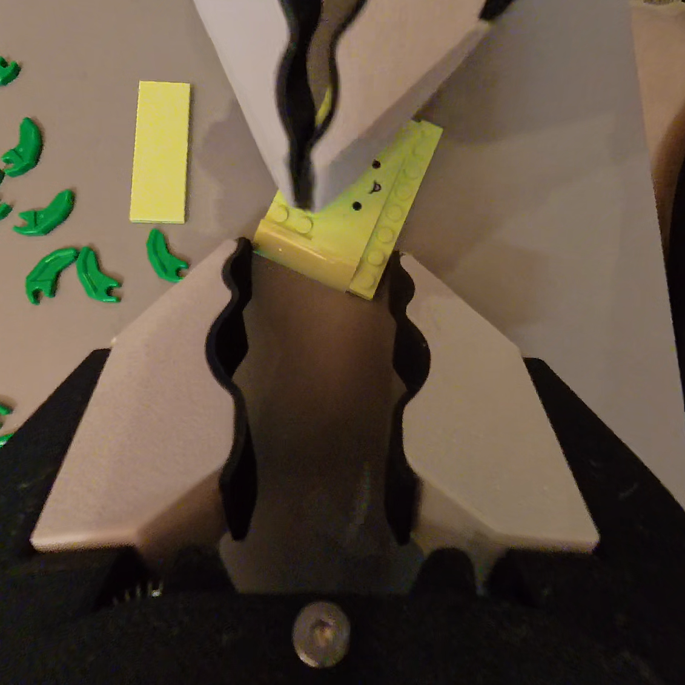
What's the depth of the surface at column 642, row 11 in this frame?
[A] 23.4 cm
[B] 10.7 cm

[A] 23.4 cm

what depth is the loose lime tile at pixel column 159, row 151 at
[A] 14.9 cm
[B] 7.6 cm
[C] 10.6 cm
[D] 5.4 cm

[A] 14.9 cm

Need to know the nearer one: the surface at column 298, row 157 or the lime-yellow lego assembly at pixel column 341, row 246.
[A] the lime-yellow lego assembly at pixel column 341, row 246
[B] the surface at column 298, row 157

[B] the surface at column 298, row 157

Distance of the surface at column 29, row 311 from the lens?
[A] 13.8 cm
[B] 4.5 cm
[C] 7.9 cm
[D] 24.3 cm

[A] 13.8 cm

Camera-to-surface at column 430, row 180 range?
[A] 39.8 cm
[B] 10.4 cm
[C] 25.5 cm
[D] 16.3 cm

[D] 16.3 cm

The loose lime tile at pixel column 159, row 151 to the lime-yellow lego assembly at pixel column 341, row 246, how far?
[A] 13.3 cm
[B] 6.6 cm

[B] 6.6 cm

